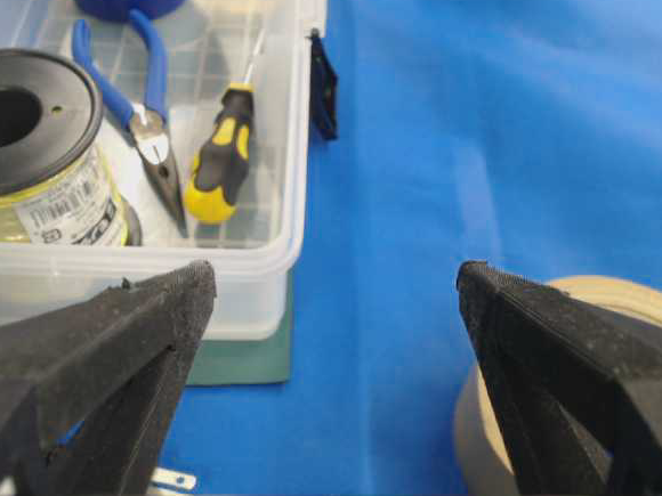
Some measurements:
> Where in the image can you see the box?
<266, 274>
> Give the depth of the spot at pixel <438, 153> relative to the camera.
428mm
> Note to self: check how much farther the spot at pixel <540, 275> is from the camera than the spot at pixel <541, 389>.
250mm
